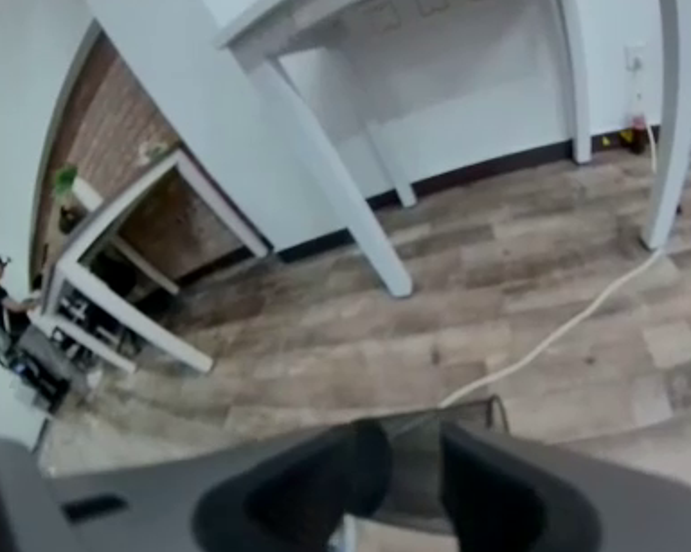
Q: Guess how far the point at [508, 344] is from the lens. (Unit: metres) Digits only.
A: 0.527
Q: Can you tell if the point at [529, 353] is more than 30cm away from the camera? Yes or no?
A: yes
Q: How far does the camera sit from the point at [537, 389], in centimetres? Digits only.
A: 42.8
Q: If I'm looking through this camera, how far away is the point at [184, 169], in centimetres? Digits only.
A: 122.3
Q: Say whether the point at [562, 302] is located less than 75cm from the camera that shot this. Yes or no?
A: yes
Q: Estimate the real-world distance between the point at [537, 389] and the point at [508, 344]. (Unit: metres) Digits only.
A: 0.124
